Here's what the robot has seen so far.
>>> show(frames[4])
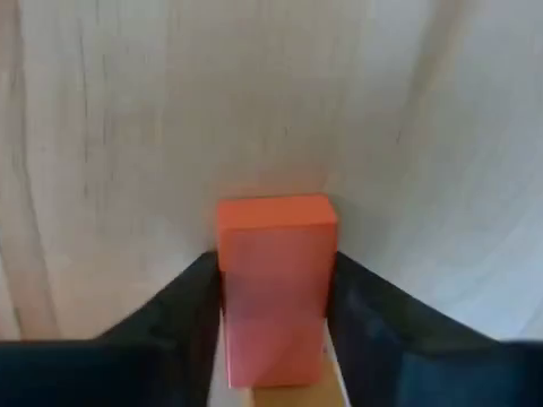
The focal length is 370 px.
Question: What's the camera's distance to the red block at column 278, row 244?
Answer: 87 mm

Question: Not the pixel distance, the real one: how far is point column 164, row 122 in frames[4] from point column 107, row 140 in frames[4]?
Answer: 14 mm

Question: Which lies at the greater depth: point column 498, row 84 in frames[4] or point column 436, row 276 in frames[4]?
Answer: point column 436, row 276 in frames[4]

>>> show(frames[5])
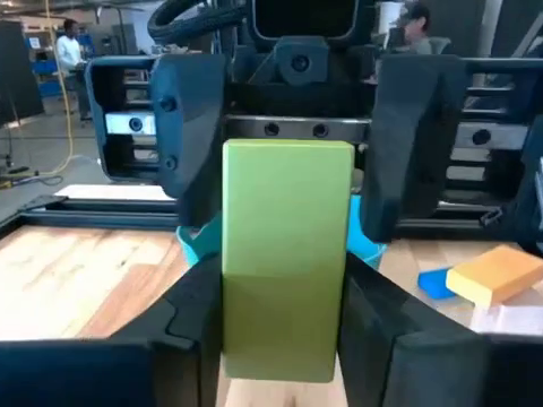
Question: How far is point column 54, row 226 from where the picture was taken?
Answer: 564 mm

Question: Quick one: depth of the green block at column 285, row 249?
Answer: 86 mm

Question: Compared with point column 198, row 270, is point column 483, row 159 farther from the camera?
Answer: yes

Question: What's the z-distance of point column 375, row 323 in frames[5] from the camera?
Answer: 72 mm

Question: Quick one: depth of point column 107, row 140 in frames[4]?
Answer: 83 mm

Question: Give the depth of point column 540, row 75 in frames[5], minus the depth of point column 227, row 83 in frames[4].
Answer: 60 mm

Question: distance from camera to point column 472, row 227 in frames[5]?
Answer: 494 mm

